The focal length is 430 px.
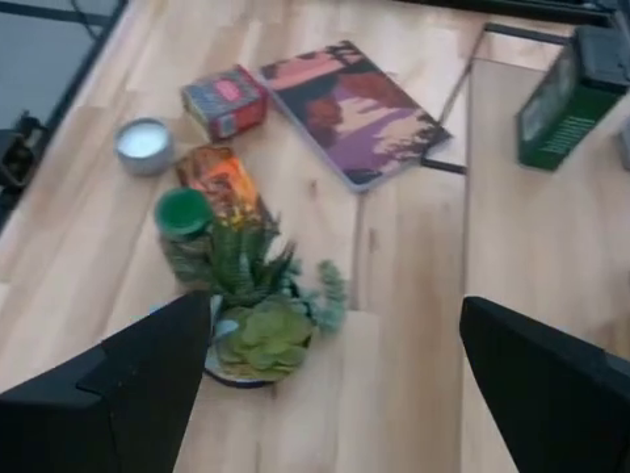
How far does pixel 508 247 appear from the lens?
0.29 metres

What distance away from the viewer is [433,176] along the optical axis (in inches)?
19.87

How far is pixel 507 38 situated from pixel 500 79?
0.34 meters

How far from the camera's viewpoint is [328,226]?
459mm

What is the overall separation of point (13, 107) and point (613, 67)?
176.1 centimetres

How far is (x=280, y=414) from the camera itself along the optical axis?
1.186ft

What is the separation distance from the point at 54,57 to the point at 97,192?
150.4 cm

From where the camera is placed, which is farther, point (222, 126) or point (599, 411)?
point (222, 126)

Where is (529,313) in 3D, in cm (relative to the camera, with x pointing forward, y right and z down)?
(26.8, 13.3, 4.8)

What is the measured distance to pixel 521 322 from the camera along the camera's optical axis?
0.293 feet

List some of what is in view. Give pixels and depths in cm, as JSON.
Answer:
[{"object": "green-topped jar", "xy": [185, 216], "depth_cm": 32.7}, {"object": "orange packet", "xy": [215, 171], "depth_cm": 45.5}, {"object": "round white tin", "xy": [143, 142], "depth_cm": 45.5}, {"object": "red tin", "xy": [226, 101], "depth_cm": 47.7}]

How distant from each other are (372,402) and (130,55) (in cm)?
52.9

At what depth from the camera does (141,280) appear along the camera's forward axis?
409 millimetres

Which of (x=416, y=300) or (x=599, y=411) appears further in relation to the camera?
(x=416, y=300)

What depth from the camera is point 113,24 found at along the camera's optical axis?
0.59 metres

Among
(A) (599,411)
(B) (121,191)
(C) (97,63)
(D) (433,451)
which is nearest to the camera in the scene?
(A) (599,411)

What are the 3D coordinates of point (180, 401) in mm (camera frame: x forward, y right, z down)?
(85, -27, 33)

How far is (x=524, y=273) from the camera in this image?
28.2 centimetres
